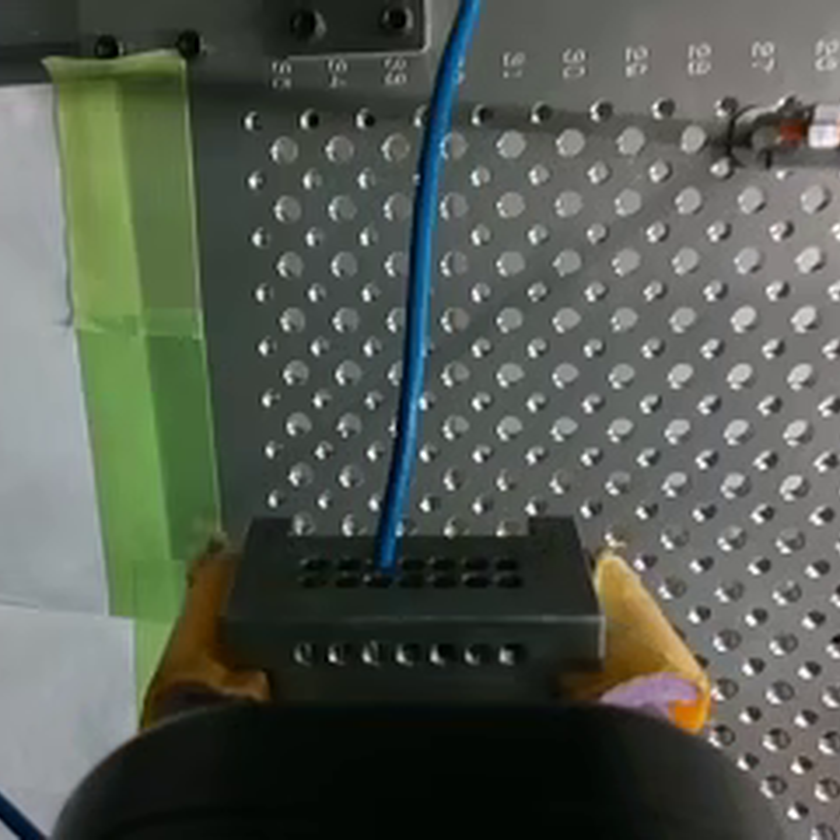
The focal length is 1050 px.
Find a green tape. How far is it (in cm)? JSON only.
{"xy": [124, 96], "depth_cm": 37.6}
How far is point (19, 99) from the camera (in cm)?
38.4
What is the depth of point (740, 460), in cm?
37.6
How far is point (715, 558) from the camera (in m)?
0.387
